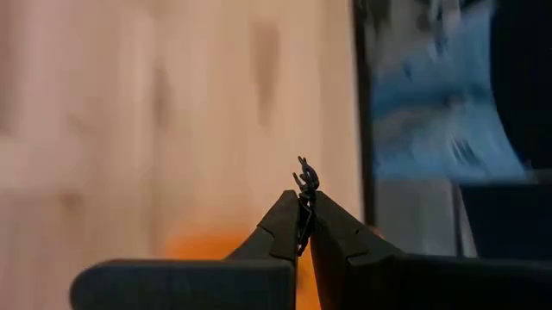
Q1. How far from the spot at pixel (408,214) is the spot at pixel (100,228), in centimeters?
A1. 155.6

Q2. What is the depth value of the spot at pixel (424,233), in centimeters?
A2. 154.0

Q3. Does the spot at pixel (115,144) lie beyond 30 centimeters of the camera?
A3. No

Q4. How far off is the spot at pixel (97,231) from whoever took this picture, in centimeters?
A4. 21.0

